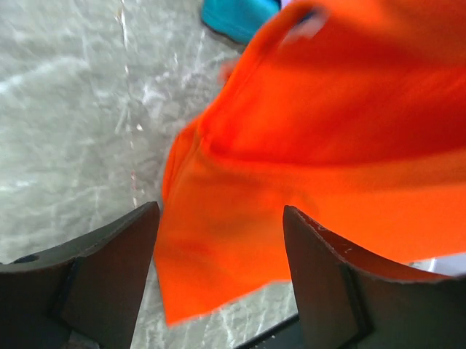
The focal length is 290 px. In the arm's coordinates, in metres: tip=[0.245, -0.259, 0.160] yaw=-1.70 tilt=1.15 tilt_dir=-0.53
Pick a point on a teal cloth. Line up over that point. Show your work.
Teal cloth: at (237, 18)
Spot straight below the gripper: (121, 208)
Gap right in the picture ≈ 0.093 m
Gap up in the picture ≈ 0.205 m
Picture right, in the arm's axes = (cos(yaw), sin(yaw)) = (cos(-1.70), sin(-1.70)) = (-0.129, -0.992)
Picture up, in the arm's axes = (-sin(yaw), cos(yaw)) = (0.992, -0.129)
Move = gap right × picture right + gap up × picture up = 0.093 × (-0.129, -0.992) + 0.205 × (0.992, -0.129) = (0.191, -0.119) m
Goal = tip + move = (0.245, -0.259) + (0.191, -0.119) = (0.436, -0.378) m
Distance to move = √(0.191² + (-0.119)²) = 0.225 m
Lined up already (within 0.02 m)? 0.225 ≥ 0.02, so no
